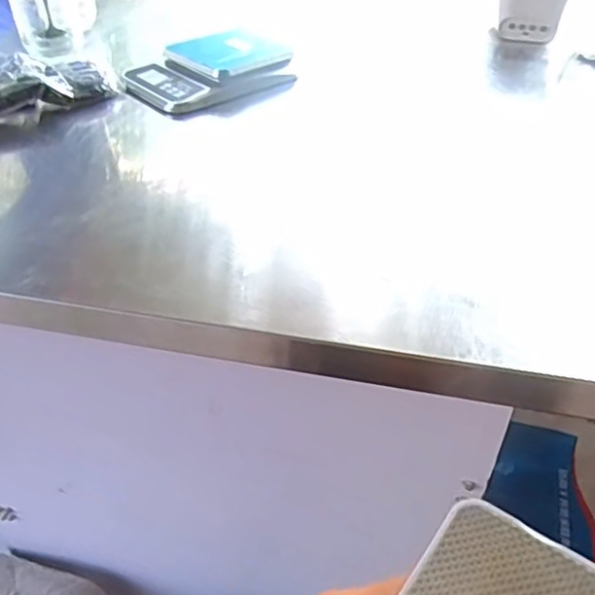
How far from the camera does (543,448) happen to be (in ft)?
3.827

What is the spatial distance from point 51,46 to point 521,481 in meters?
1.055

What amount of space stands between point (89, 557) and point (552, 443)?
0.857 meters

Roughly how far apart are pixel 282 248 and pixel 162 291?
29.6 centimetres

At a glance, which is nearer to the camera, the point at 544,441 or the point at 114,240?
the point at 114,240

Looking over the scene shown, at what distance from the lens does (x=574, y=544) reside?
105.3cm

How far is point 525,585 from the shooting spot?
22.3 centimetres

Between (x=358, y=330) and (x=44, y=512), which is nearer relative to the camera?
(x=358, y=330)

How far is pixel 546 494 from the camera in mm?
1112

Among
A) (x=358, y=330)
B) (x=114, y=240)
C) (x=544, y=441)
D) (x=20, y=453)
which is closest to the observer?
(x=114, y=240)

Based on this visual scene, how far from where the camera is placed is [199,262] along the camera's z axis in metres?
0.507

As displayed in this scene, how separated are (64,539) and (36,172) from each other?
429mm

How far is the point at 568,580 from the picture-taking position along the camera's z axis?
220mm

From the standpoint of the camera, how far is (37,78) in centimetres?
64.3

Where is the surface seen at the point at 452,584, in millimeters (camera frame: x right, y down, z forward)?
(58, 108, 227)

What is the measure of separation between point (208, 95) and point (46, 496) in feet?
1.618

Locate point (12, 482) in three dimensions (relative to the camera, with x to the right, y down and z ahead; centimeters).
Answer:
(-31.8, 20.6, 67.7)

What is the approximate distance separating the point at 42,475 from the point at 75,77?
0.452 metres

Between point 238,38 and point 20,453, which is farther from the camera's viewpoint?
point 238,38

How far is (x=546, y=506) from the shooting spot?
1097 mm

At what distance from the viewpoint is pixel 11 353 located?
1.922 feet

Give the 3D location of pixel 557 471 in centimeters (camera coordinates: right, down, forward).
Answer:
(48.7, 32.5, 113.8)

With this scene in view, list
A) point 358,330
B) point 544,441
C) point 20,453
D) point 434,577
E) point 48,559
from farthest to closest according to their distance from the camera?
point 544,441
point 48,559
point 20,453
point 358,330
point 434,577
